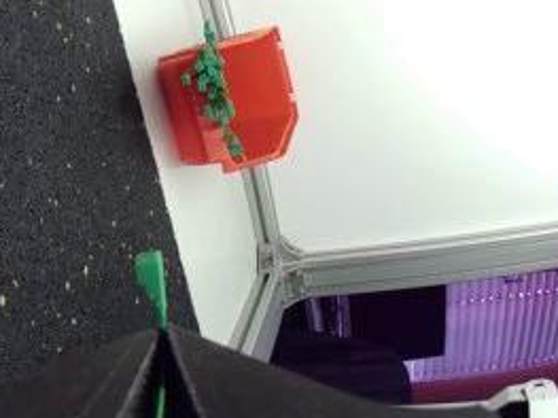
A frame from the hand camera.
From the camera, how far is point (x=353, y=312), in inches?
Around 85.8 in.
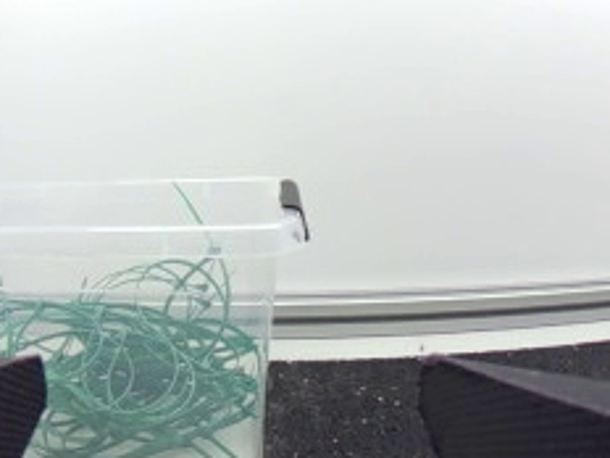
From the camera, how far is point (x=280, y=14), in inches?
Around 22.7 in.
